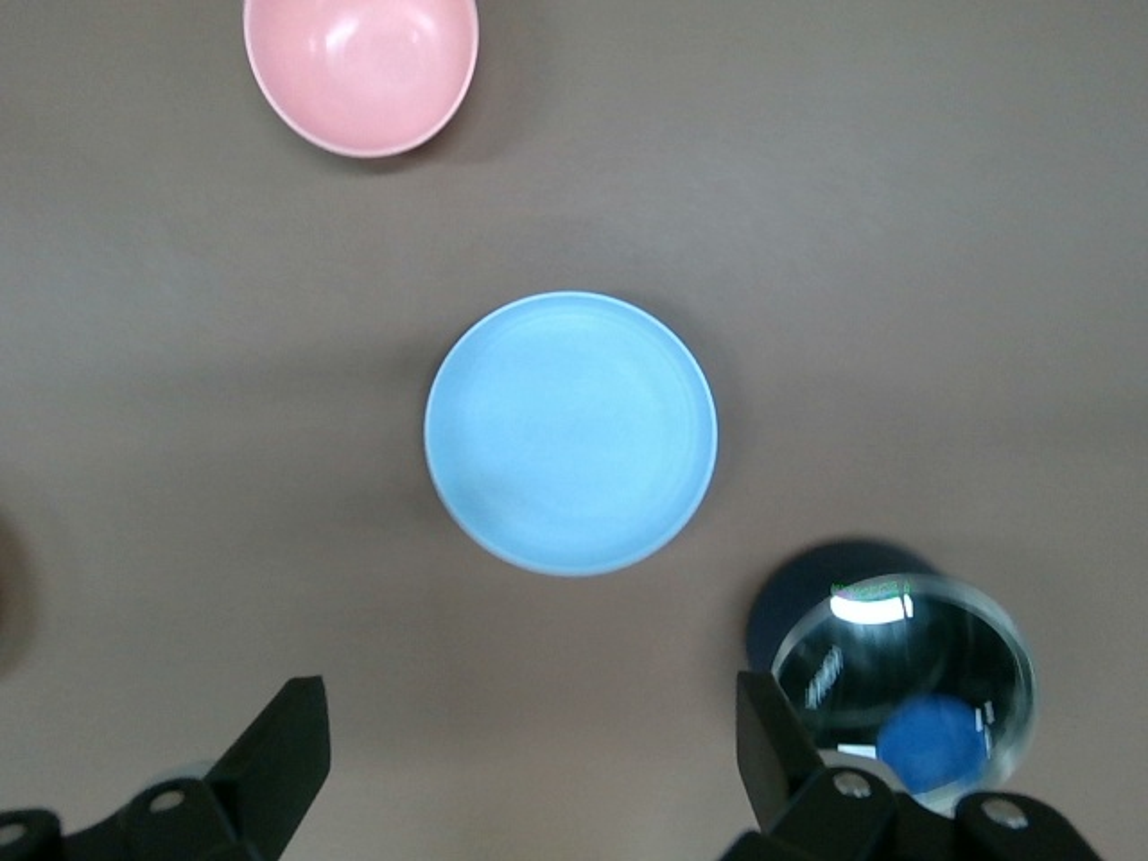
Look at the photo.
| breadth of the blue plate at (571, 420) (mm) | 199 |
